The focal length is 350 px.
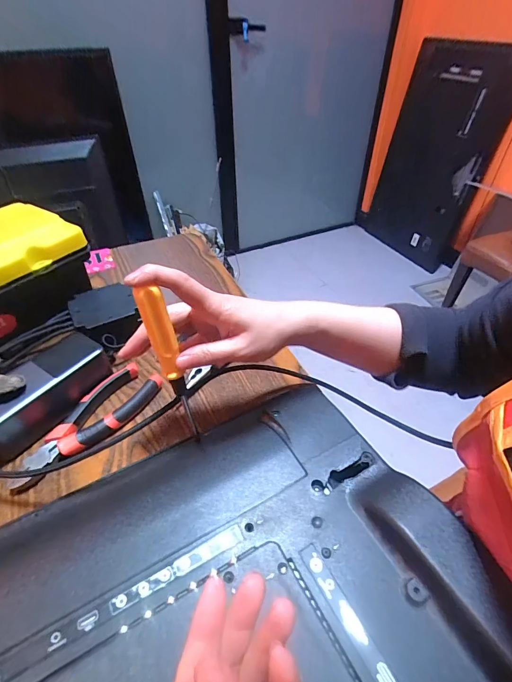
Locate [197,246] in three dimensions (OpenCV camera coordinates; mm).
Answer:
(-104, -167, 627)

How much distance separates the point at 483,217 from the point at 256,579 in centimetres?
171.1

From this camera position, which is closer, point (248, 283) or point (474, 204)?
point (474, 204)

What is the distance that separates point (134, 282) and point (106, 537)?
0.176m

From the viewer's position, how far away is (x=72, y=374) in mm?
361

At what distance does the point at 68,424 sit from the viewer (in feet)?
1.130

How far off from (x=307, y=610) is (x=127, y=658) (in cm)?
9.7

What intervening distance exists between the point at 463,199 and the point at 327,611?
1.656 metres

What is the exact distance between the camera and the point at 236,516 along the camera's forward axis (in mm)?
257

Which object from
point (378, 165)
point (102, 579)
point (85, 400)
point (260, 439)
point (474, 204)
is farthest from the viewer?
point (378, 165)

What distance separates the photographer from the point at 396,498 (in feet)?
0.816

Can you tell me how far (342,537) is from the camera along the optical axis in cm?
24.6

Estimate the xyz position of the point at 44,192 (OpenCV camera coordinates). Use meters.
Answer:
(-0.773, -0.544, 1.294)

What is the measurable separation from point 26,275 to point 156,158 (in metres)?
1.405

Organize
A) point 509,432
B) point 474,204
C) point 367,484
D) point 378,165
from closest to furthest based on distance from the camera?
point 509,432 < point 367,484 < point 474,204 < point 378,165

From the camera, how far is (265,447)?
0.299 meters

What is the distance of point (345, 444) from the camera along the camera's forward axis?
11.70 inches

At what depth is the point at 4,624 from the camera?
0.680 feet

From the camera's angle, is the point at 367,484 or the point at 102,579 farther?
the point at 367,484

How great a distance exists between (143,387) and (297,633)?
263 millimetres

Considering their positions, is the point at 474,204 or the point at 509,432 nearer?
the point at 509,432

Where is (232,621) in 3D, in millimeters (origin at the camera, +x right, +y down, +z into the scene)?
(-10, 120, 151)

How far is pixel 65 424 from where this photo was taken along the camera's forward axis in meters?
0.343
